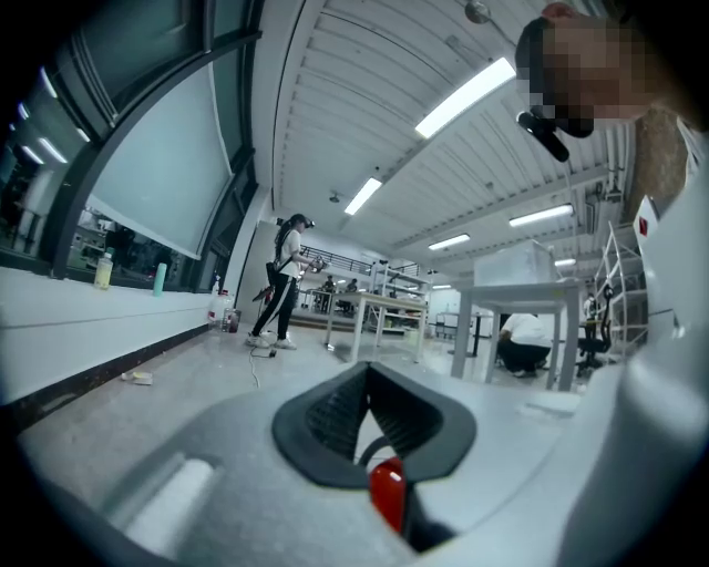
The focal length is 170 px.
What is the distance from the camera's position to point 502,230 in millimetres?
3138

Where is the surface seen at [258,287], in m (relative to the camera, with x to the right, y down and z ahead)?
(-1.671, 0.077, 2.438)

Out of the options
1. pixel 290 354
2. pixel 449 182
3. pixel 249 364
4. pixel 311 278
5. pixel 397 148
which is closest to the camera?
pixel 249 364

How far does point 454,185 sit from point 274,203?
3683 mm

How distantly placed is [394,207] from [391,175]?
100.8 centimetres

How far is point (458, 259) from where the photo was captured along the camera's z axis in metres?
4.629

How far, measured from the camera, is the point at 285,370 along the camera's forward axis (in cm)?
112.1

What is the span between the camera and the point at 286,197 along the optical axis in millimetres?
3355

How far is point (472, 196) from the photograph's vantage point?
2.488 m

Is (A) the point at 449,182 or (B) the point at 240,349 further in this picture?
(A) the point at 449,182

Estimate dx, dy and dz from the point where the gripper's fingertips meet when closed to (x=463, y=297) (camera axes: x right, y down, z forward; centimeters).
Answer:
(50.0, 2.1, 65.2)

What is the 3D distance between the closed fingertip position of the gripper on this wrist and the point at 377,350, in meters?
2.388

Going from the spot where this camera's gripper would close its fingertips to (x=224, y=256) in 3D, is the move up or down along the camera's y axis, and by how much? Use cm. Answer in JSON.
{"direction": "up", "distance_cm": 45.4}

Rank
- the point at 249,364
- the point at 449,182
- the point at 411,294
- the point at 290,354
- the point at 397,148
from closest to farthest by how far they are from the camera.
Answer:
the point at 249,364 < the point at 290,354 < the point at 397,148 < the point at 449,182 < the point at 411,294

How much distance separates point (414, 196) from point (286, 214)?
10.057 feet

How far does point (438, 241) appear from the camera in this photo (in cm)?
395.9

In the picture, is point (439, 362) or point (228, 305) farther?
point (439, 362)

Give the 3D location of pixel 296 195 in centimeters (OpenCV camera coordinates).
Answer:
(-144.1, -190.9, 326.4)

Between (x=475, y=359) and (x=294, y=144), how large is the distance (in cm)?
434.4

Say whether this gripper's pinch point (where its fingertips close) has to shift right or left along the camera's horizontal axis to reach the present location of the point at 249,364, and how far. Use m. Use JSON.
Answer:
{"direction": "left", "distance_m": 0.849}

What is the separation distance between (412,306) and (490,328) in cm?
513.0

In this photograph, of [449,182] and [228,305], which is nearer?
[228,305]

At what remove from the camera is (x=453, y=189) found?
97.12 inches

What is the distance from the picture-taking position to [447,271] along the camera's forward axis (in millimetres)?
5091

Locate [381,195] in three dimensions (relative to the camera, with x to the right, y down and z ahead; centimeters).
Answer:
(37.2, -168.8, 299.6)

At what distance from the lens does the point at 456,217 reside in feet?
10.486

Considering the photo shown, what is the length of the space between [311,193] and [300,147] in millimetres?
1117
